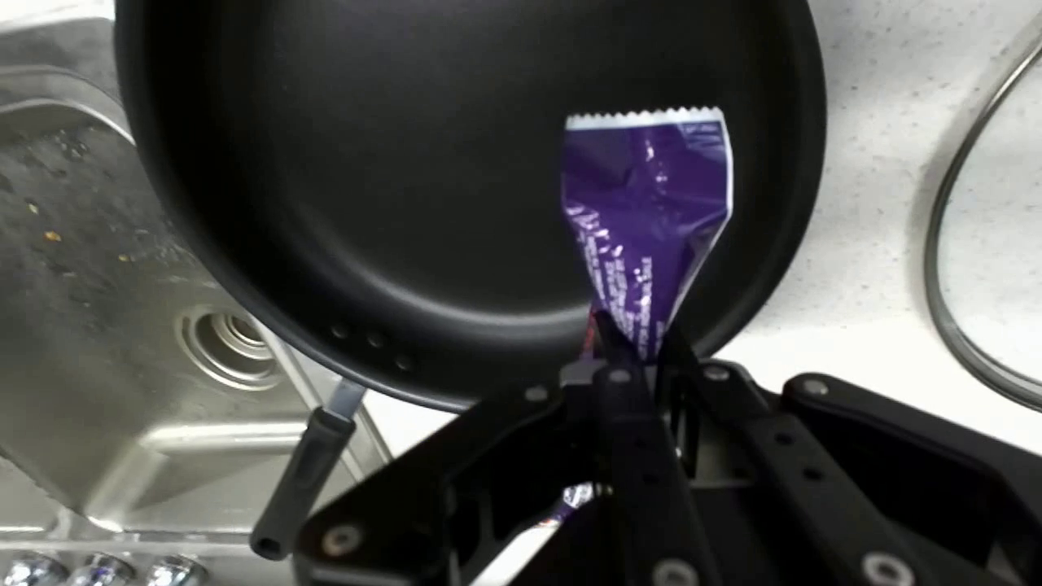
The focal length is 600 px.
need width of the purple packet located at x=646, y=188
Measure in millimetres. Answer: 36 mm
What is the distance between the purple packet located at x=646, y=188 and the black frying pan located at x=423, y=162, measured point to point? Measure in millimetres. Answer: 179 mm
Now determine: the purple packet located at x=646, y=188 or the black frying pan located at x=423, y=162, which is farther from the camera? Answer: the black frying pan
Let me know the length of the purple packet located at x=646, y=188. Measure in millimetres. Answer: 64 mm
